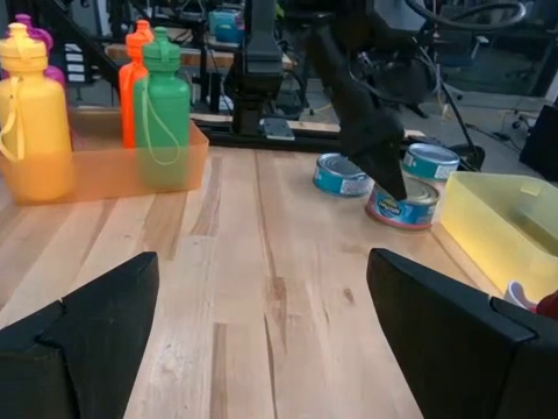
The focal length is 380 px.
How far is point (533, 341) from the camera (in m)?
0.057
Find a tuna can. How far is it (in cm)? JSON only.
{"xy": [407, 214], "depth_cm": 46.3}
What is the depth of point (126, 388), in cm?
8.4
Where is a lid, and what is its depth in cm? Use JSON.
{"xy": [162, 52], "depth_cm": 45.3}
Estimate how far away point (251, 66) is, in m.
0.587
